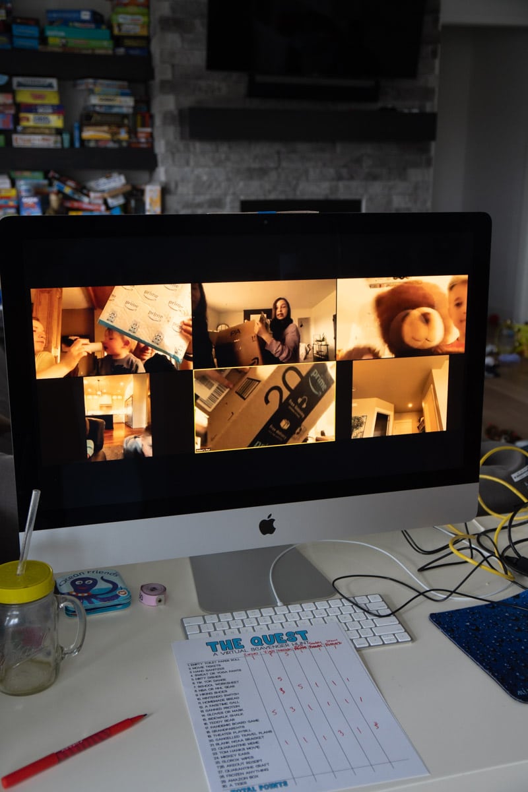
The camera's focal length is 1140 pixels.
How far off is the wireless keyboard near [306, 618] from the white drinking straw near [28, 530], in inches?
13.9in.
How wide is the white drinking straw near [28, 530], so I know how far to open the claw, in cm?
0.8cm.
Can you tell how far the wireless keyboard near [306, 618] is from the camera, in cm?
138.5cm.
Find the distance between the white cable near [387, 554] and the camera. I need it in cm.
155.0cm.
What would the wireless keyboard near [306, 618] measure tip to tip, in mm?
261mm.
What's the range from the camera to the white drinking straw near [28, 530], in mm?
1280mm.
